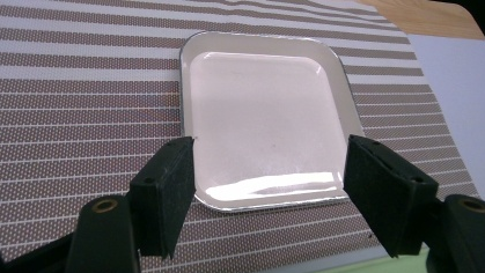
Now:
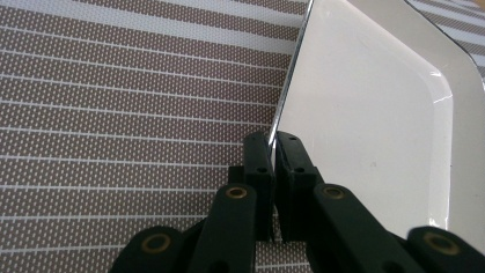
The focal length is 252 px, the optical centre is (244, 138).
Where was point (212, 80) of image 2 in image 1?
[141, 109]
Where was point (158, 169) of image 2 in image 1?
[101, 179]
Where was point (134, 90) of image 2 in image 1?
[80, 124]
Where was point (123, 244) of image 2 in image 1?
hidden
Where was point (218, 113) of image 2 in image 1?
[146, 133]
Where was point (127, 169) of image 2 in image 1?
[77, 182]
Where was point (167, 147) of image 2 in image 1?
[107, 162]
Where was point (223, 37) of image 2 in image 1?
[148, 76]
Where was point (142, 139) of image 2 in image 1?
[88, 159]
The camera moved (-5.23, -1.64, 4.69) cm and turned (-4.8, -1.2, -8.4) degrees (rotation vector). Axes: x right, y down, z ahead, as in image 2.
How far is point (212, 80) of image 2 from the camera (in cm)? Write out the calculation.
Match in image 1: (141, 109)
Lens distortion: small
Corrected for the turn = (141, 109) rotated by (4.8, 1.2, 8.4) degrees = (152, 73)
Disparity in x = 152 - 212 = -60 px
Pixels from centre = 152 - 244 = -92 px
Depth = (focal length · move right - pixels from centre · move ahead) / disparity = (252 · (-5.23) - (-92) · 4.69) / (-60) = (-1317.96 - (-431.48)) / (-60) = -886.48 / (-60) = 14.8 cm
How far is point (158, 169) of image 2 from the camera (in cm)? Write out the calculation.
Match in image 1: (101, 179)
Lens distortion: small
Corrected for the turn = (101, 179) rotated by (4.8, 1.2, 8.4) degrees = (106, 137)
Disparity in x = 106 - 158 = -52 px
Pixels from centre = 106 - 244 = -138 px
Depth = (focal length · move right - pixels from centre · move ahead) / disparity = (252 · (-5.23) - (-138) · 4.69) / (-52) = (-1317.96 - (-647.22)) / (-52) = -670.74 / (-52) = 12.9 cm
